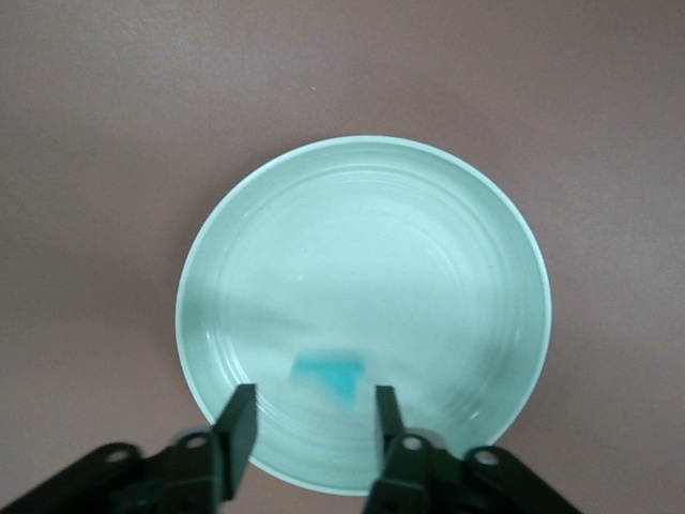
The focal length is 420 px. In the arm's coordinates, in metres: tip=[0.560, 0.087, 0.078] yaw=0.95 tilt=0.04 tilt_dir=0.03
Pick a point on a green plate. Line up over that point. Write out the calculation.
Green plate: at (364, 214)
Going straight down, the gripper lands at: (321, 341)
Gap right in the picture ≈ 0.024 m
Gap up in the picture ≈ 0.073 m
Picture right, in the arm's axes = (cos(yaw), sin(yaw)) = (cos(0.95), sin(0.95)) = (0.582, 0.813)
Picture up, in the arm's axes = (-sin(yaw), cos(yaw)) = (-0.813, 0.582)
Move = gap right · picture right + gap up · picture up = 0.024 · (0.582, 0.813) + 0.073 · (-0.813, 0.582) = (-0.045, 0.062) m
New position = tip + move = (0.560, 0.087) + (-0.045, 0.062) = (0.515, 0.149) m
Length of the move = √((-0.045)² + 0.062²) = 0.077 m
Lined up before the move (within 0.02 m)? 0.077 ≥ 0.02, so no
